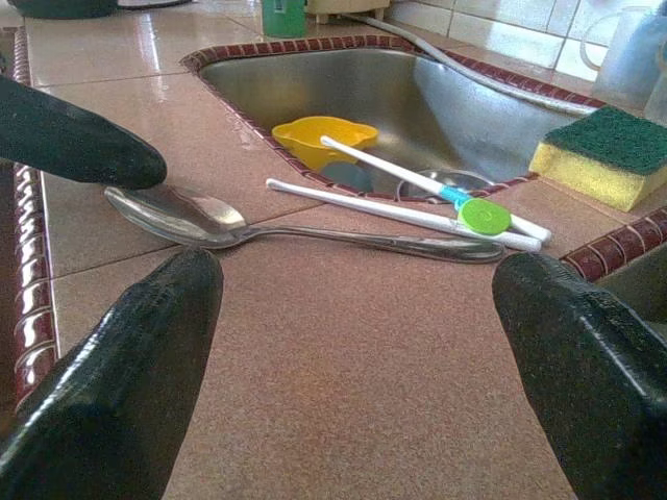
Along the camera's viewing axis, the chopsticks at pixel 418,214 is 225 mm out.
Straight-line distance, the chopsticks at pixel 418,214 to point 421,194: 32 mm.
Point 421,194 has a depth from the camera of 253 mm.
